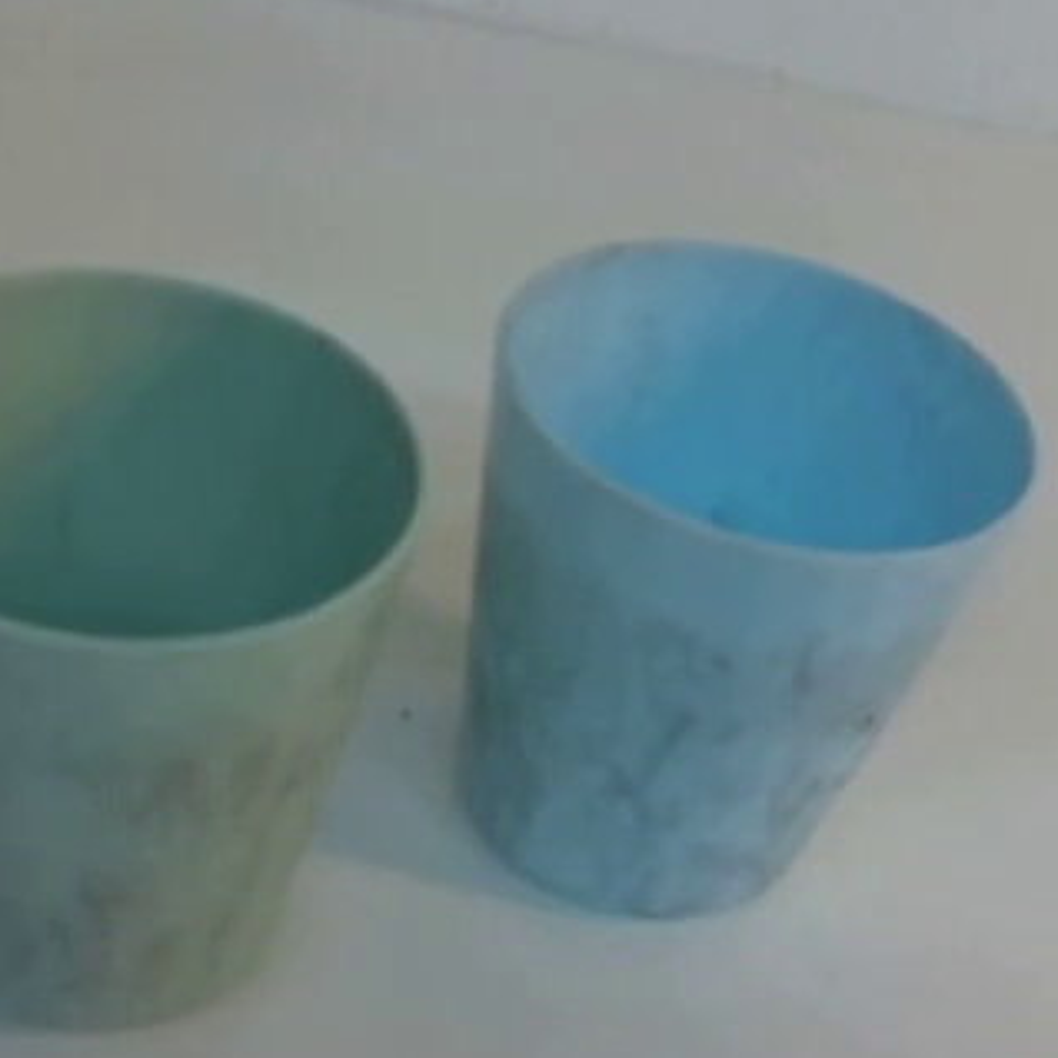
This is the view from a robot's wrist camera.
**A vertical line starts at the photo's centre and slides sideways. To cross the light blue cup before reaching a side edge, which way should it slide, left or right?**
right

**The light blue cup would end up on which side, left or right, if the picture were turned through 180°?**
left

